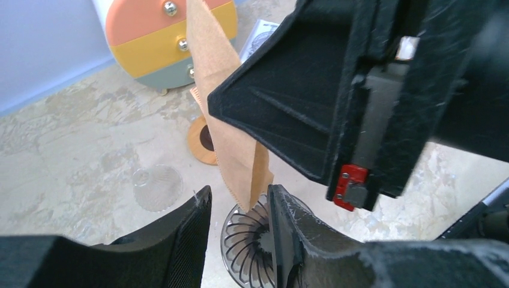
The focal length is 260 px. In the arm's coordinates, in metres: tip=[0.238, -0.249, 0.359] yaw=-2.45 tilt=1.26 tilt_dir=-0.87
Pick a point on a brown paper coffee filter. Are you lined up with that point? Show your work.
Brown paper coffee filter: at (240, 153)
Where the gripper would land if lowered straight down: (247, 199)
Gap right in the image: about -0.002 m
Gap up in the image: about 0.020 m
Image right, in the arm's axes = (cos(yaw), sin(yaw)) = (cos(-2.45), sin(-2.45)) = (-0.770, -0.638)
Image up, in the arm's axes = (-sin(yaw), cos(yaw)) = (0.638, -0.770)
Move = gap right * image right + gap up * image up = -0.002 * (-0.770, -0.638) + 0.020 * (0.638, -0.770) = (0.014, -0.014) m
New position = tip + move = (0.238, -0.249) + (0.014, -0.014) = (0.252, -0.263) m
Length of the move = sqrt(0.014^2 + (-0.014)^2) = 0.01980 m
Lined up (within 0.02 m)? 0.01980 < 0.02, so yes
